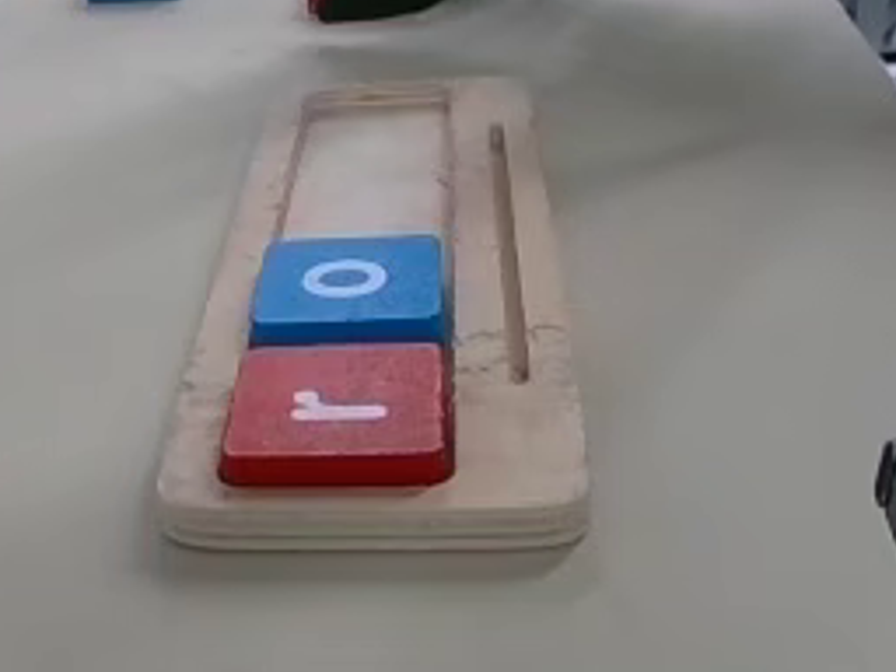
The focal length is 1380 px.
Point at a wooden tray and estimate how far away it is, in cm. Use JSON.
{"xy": [544, 411], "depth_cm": 20.0}
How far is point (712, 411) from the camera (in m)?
0.214
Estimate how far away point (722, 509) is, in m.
0.194
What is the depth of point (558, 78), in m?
0.329
